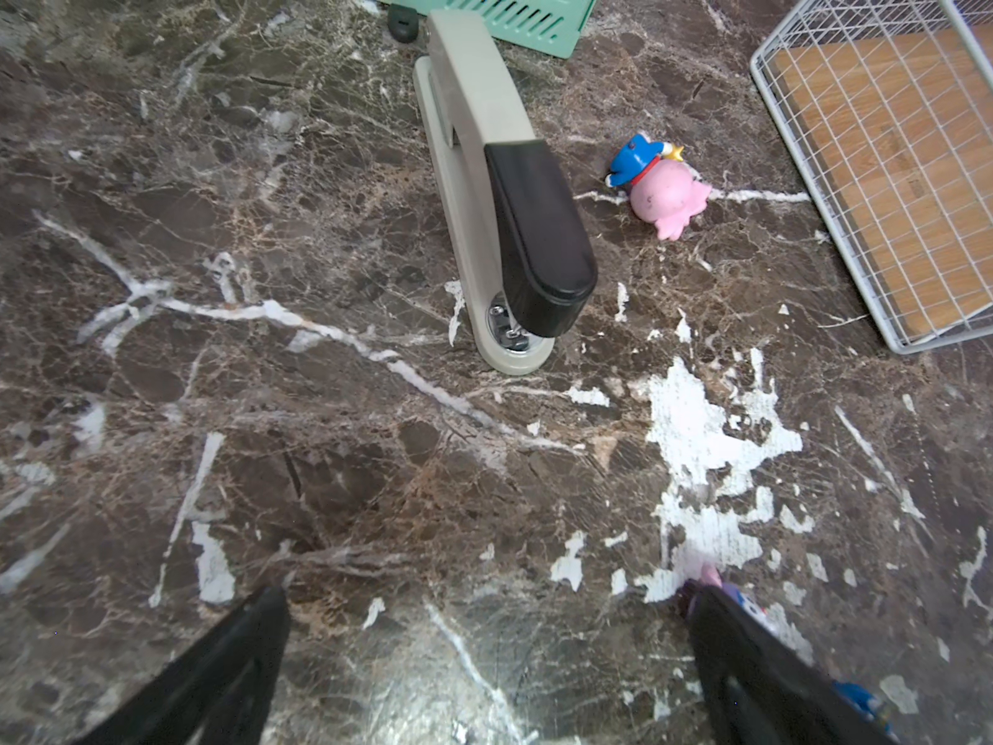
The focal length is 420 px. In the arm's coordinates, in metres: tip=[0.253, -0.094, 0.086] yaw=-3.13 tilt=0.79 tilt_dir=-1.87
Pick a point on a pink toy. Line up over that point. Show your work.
Pink toy: at (669, 197)
Going straight down, the gripper lands at: (433, 561)
Gap right in the image ≈ 0.106 m
Gap up in the image ≈ 0.155 m
Image right, in the arm's axes = (cos(yaw), sin(yaw)) = (cos(-3.13), sin(-3.13)) = (-1.000, -0.012)
Image up, in the arm's axes = (-sin(yaw), cos(yaw)) = (0.012, -1.000)
Move = gap right × image right + gap up × image up = 0.106 × (-1.000, -0.012) + 0.155 × (0.012, -1.000) = (-0.104, -0.156) m
New position = tip + move = (0.253, -0.094) + (-0.104, -0.156) = (0.149, -0.250) m
Distance to move = √((-0.104)² + (-0.156)²) = 0.187 m
Already lined up (within 0.02 m)? 0.187 ≥ 0.02, so no
